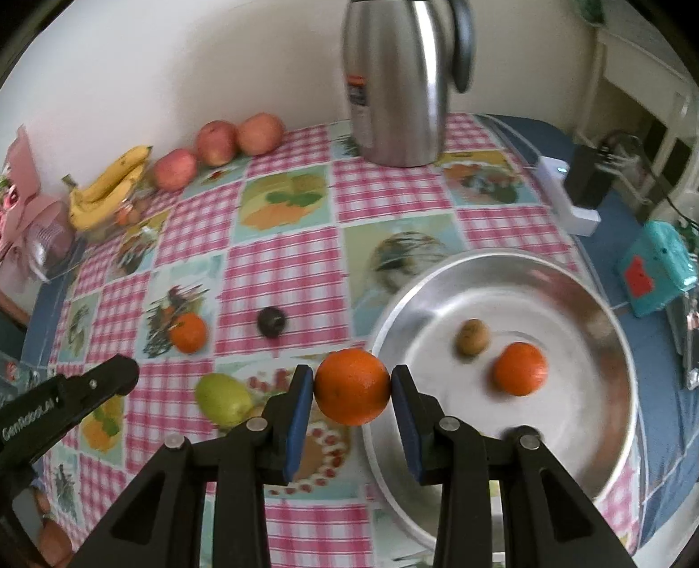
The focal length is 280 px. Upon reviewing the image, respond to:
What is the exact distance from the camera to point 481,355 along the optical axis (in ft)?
0.627

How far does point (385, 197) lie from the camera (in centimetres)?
28.8

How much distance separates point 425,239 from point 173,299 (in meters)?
0.276

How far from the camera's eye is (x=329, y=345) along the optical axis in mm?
213

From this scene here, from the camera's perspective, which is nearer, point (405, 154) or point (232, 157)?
point (405, 154)

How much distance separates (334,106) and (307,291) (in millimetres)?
338

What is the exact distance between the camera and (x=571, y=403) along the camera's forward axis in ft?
0.508

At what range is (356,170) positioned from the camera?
32.3 cm

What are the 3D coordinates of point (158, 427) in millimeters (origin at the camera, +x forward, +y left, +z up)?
(188, 183, -133)

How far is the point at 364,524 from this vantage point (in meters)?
0.137

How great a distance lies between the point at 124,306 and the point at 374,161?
0.377 m

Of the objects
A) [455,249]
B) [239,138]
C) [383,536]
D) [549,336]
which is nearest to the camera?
[383,536]

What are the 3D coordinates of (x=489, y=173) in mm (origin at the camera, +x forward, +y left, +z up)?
(297, -176, 143)

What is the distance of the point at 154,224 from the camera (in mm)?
342

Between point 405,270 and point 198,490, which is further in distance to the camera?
point 405,270

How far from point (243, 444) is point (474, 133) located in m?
0.462

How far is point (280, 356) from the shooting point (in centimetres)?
21.4

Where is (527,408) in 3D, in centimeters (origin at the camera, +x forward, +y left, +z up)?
(16.3, -13.7, -9.3)

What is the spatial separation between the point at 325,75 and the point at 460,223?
322 millimetres

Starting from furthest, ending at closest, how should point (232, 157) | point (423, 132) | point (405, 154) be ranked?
point (232, 157), point (405, 154), point (423, 132)

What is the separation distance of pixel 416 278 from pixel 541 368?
0.371ft

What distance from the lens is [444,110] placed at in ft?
0.879

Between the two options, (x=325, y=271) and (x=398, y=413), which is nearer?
(x=398, y=413)
